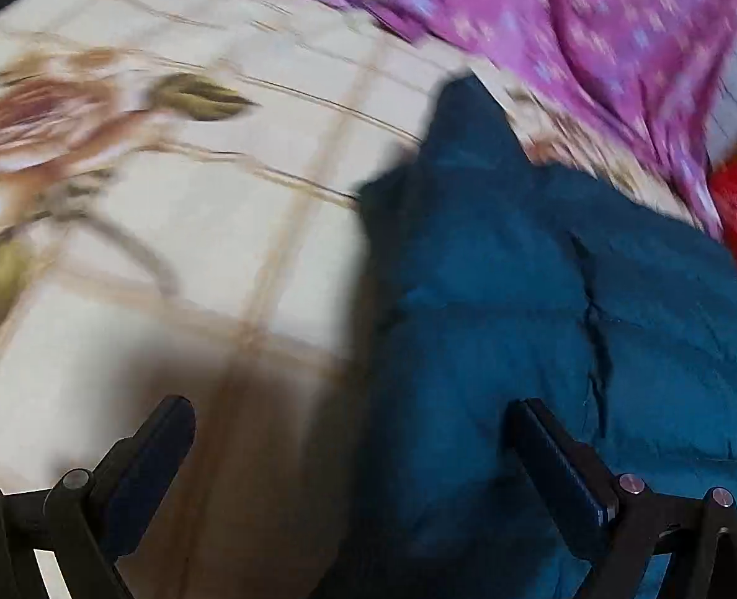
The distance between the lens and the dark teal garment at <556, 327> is 5.5 inches.
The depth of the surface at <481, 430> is 4.4 inches.
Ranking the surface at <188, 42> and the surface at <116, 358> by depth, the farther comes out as the surface at <188, 42>.
